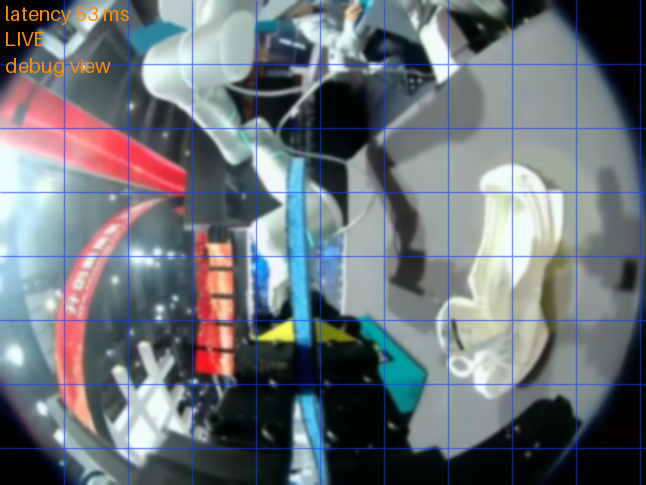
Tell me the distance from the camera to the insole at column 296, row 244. 0.09m
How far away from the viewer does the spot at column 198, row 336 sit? 5.21m
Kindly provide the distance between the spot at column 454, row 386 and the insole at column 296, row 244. 0.42m
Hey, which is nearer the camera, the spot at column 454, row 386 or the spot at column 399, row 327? the spot at column 454, row 386
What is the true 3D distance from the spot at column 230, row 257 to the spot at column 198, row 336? 2.70m
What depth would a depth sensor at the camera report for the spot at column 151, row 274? 3.97m
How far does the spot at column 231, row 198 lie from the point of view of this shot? 2.31m
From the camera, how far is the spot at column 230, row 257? 5.48m
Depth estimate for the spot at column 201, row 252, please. 5.30m
